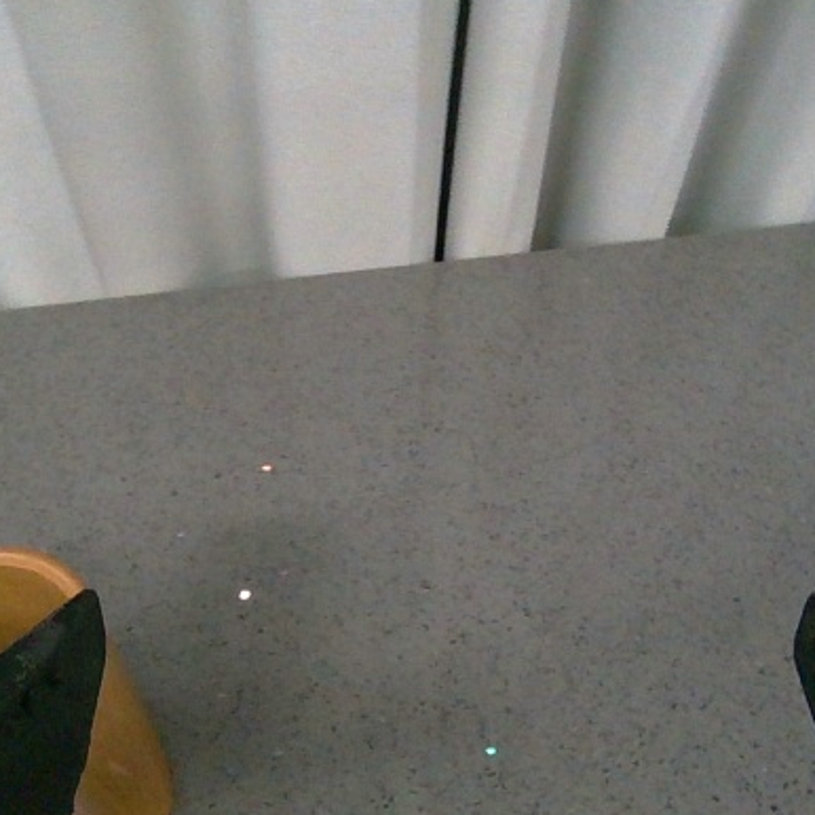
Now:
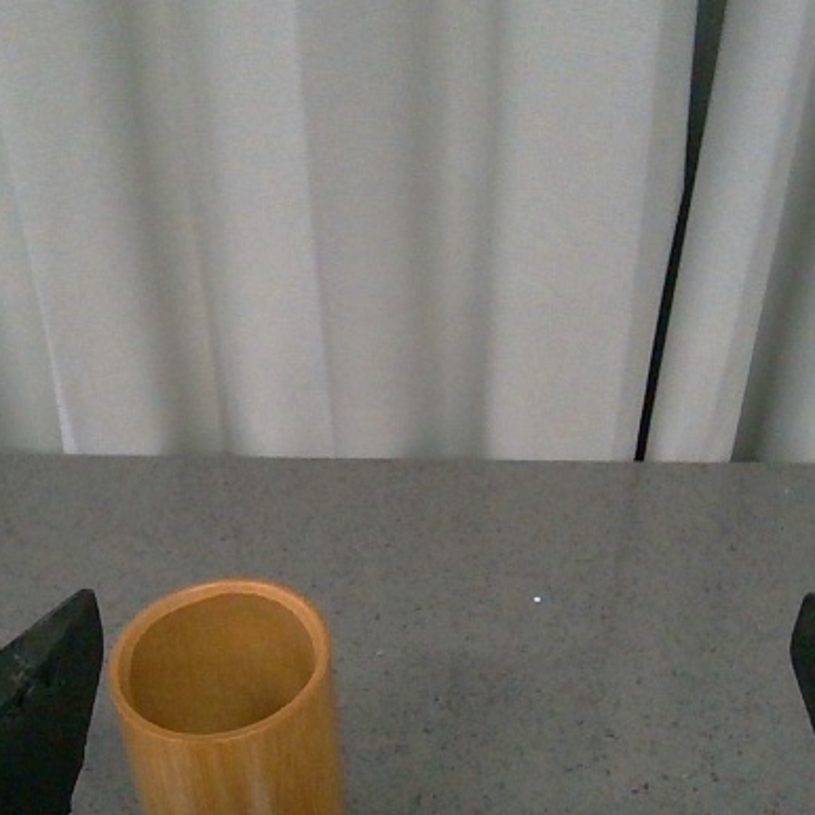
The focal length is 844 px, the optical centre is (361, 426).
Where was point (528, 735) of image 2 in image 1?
[345, 602]
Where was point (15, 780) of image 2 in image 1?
on the gripper
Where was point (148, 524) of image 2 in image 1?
out of view
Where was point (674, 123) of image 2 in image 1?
out of view
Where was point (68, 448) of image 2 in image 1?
out of view
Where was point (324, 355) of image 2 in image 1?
[65, 185]
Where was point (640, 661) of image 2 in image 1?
[451, 498]
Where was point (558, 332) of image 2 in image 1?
[337, 131]
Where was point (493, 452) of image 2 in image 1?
[283, 270]
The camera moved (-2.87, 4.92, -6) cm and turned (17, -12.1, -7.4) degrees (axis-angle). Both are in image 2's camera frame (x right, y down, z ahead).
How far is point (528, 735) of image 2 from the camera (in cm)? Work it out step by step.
In image 1: (345, 602)
Lens distortion: small
With the camera's turn undone = (345, 602) rotated by (-17, 12.1, 7.4) degrees = (491, 904)
Disparity in y = 904 - 735 = 169 px
Pixels from centre = 904 - 426 = 478 px
Depth = (focal length · move down - pixels from centre · move ahead) / disparity = (844 · 4.92 - 478 · (-6)) / 169 = (4152.48 - (-2868)) / 169 = 7020.48 / 169 = 41.5 cm
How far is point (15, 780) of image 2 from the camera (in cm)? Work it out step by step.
In image 1: it moves with the camera, so can't triangulate
Estimated depth ≈ 7.9 cm
